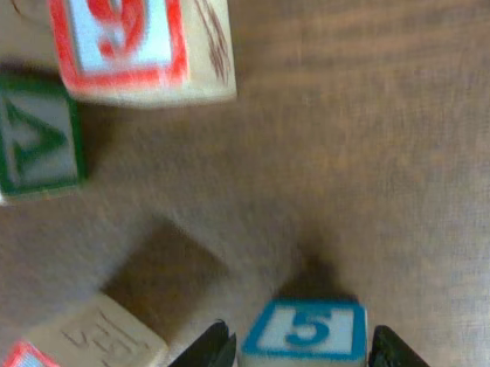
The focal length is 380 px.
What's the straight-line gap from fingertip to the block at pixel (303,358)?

13 mm

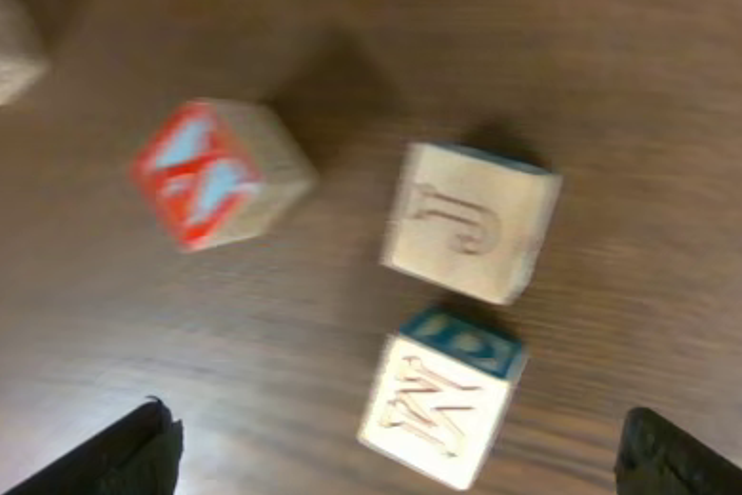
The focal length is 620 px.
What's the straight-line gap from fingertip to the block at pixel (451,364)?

55 mm

